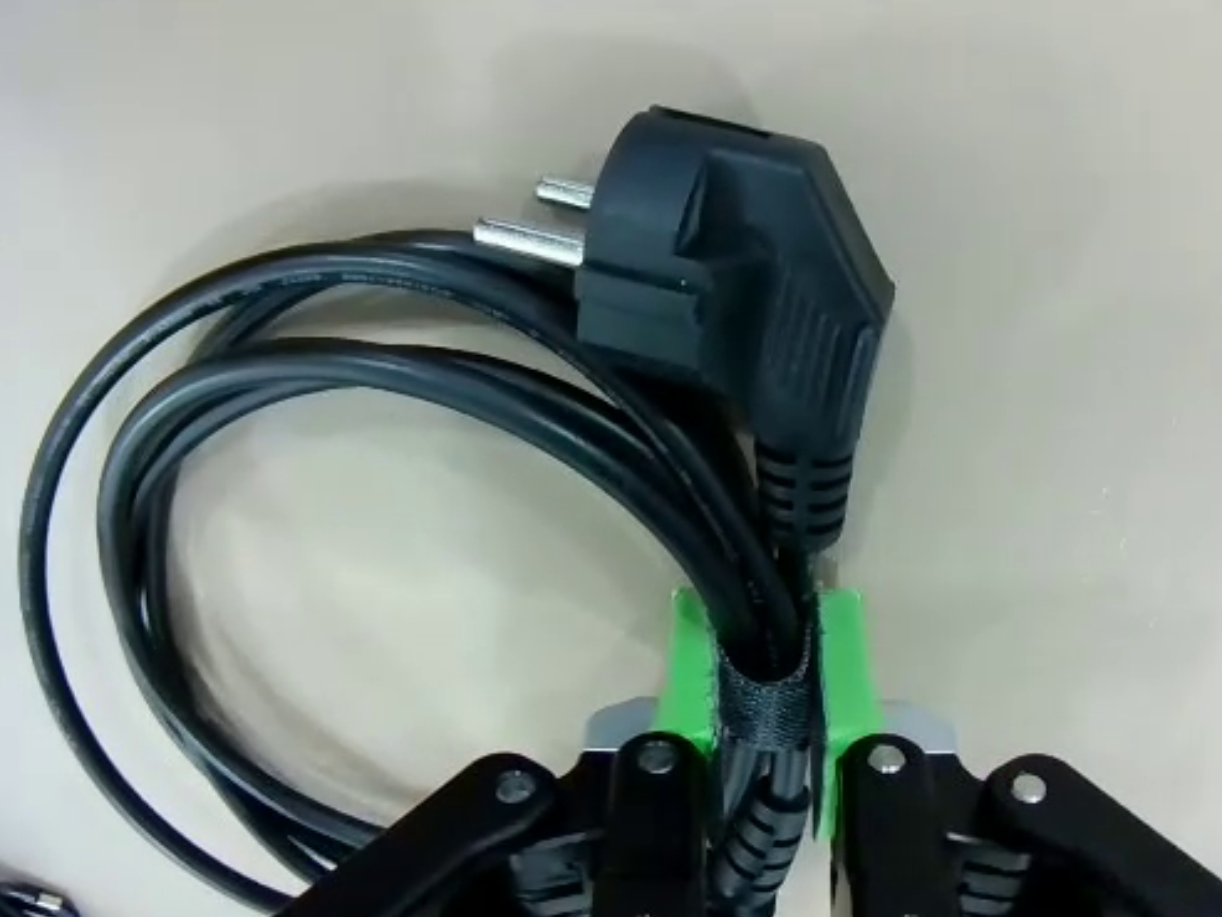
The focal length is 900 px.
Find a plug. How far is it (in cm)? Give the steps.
Location: (712, 273)
Edge pixels: (663, 375), (847, 191)
Size in pixels = √((847 − 663)² + (375 − 191)²) = 260 px
True size ≈ 3.5 cm
Distance = focal length × true size ÷ size in pixels = 900 × 3.5 ÷ 260 = 12.1 cm
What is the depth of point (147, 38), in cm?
12.1
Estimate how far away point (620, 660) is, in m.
0.160
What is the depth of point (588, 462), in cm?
13.3
